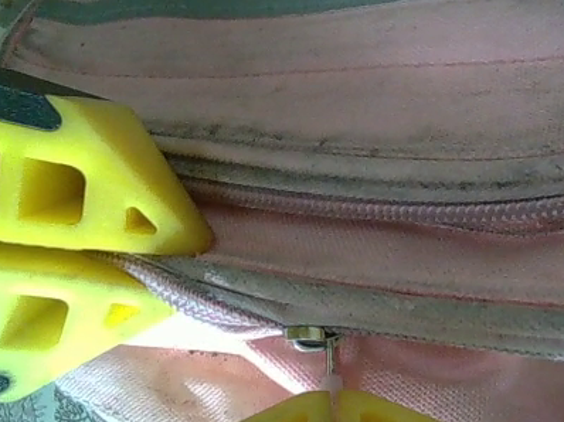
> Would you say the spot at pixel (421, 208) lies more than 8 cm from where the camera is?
yep
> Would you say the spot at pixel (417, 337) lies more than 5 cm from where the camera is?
yep
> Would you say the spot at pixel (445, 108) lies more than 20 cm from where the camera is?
nope
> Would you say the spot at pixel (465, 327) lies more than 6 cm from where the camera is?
yep
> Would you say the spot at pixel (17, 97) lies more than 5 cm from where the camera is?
yep
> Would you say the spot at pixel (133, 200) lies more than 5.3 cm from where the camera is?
yep
